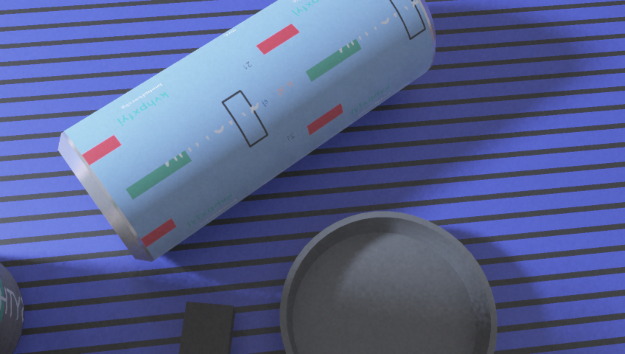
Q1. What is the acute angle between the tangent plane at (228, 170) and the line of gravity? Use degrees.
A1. 34

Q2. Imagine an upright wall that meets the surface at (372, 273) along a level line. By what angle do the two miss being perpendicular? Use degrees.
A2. 0

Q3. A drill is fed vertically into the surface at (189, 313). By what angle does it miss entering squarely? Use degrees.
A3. 0

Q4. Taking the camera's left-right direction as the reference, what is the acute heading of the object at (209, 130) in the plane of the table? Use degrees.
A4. 38

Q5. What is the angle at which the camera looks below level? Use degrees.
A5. 68

